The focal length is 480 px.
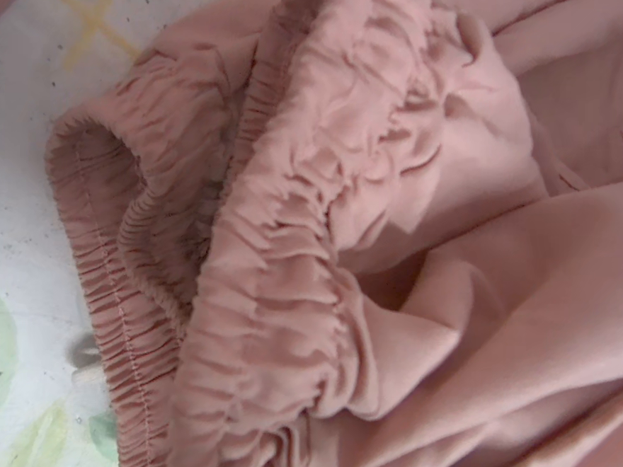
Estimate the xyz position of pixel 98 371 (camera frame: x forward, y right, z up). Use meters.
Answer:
(0.163, -0.079, -0.047)

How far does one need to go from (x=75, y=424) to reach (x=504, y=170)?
0.162 meters

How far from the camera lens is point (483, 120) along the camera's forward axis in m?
0.135

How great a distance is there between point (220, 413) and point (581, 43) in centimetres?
25.2

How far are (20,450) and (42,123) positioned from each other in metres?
0.106

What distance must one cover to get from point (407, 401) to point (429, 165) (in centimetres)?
5.3

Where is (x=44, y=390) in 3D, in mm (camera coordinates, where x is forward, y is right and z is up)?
(151, -93, -52)

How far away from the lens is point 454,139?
0.128m

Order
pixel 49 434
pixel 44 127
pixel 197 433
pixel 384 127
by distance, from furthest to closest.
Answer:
pixel 49 434 > pixel 44 127 > pixel 384 127 > pixel 197 433

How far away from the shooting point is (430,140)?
11.9 centimetres

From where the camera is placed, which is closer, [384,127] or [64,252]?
[384,127]

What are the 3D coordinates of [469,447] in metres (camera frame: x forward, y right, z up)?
(0.132, 0.038, -0.051)

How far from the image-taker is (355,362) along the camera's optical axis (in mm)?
103

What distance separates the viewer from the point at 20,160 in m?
0.133

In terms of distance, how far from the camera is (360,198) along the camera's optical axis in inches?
4.29

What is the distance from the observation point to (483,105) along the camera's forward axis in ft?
0.438

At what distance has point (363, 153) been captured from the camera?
105mm

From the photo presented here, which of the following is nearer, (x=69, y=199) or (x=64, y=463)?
(x=69, y=199)

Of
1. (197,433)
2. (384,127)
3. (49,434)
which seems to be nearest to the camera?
(197,433)

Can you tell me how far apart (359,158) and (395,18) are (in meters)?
0.029

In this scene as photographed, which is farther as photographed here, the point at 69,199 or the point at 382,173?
the point at 69,199

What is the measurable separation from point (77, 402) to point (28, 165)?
0.269 ft

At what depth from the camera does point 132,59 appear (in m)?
0.149
